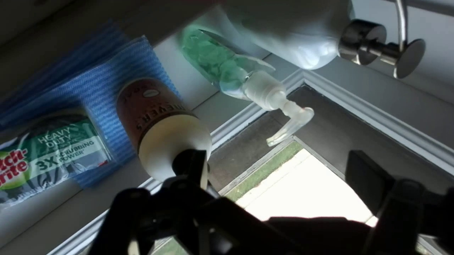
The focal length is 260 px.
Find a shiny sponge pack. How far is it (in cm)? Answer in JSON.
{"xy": [60, 152], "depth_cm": 27.1}
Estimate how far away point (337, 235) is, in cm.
8.8
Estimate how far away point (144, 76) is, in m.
0.297
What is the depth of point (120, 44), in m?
0.271
